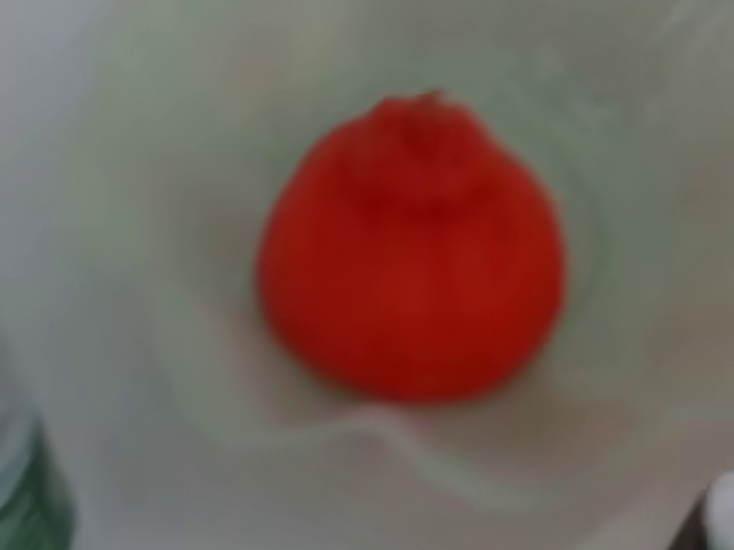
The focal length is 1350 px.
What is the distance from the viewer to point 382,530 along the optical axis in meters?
0.365

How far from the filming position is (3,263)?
410mm

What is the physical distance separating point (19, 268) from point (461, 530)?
0.505ft

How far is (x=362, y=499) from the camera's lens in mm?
370

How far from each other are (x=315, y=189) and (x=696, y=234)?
0.119 m

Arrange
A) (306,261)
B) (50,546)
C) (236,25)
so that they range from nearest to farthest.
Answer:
1. (50,546)
2. (306,261)
3. (236,25)

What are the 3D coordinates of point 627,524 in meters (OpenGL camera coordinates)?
(0.070, -0.068, -0.367)

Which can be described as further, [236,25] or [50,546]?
[236,25]

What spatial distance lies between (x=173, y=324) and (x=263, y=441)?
0.046 m

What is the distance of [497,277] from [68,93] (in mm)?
172

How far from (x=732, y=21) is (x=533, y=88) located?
6.5 cm

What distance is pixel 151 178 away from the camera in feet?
1.251

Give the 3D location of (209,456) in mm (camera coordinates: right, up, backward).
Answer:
(-43, -50, -376)

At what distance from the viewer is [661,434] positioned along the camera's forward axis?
1.248 feet

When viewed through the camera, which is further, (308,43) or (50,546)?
(308,43)

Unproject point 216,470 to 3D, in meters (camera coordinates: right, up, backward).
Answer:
(-0.041, -0.054, -0.374)

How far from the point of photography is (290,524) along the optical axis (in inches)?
14.41

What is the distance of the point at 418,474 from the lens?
374mm

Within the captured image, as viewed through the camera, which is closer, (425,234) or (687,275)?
(425,234)

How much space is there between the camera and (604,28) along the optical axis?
43.1 cm

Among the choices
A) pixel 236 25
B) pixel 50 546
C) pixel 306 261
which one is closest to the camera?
pixel 50 546

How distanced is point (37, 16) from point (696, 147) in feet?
0.730

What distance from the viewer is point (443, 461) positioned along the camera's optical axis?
0.375 m
